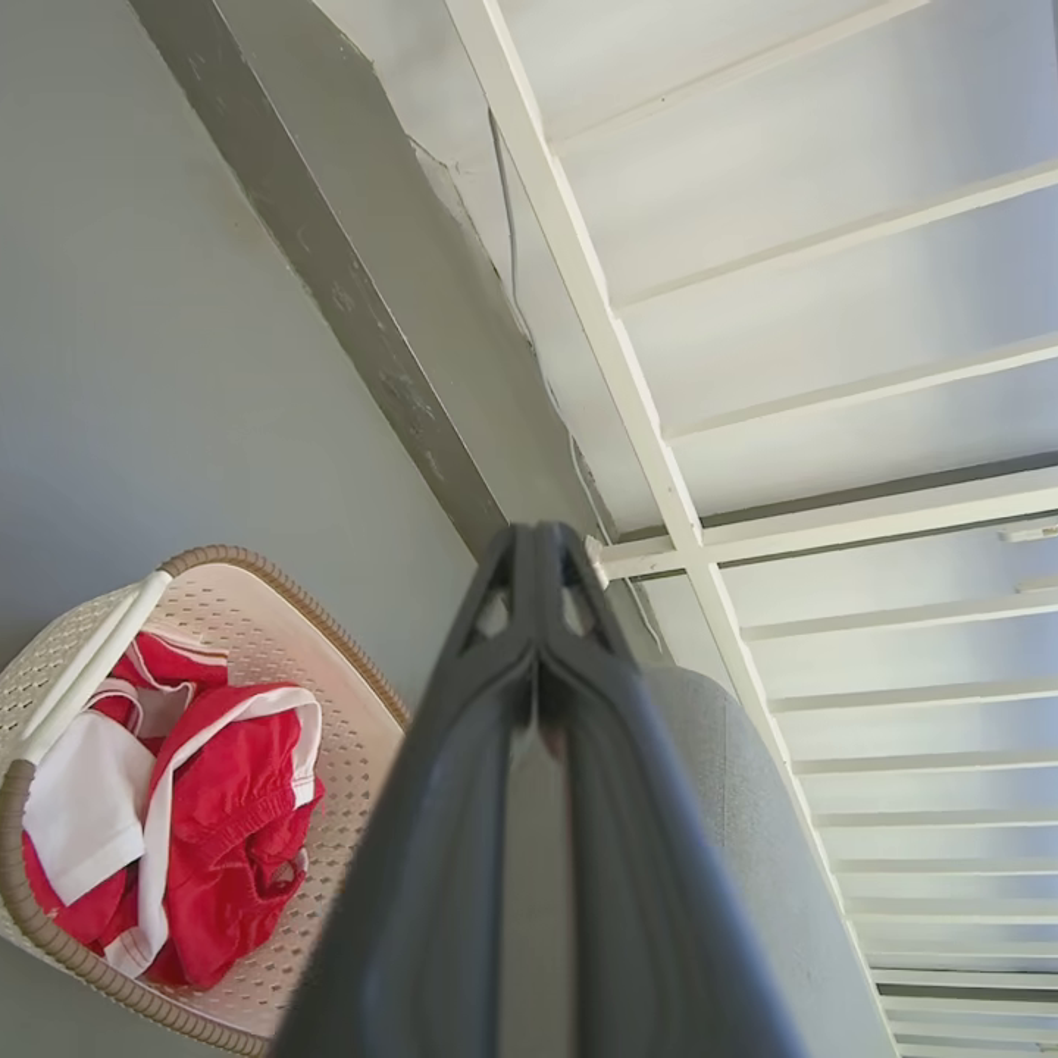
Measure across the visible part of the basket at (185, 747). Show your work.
Actual size ≈ 22.7 cm
Edges: (62, 969), (282, 575)
Size in the image = √((282 − 62)² + (969 − 575)²) = 451 px
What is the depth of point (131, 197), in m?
0.58
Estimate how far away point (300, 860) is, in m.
0.52
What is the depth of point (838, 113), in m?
0.80
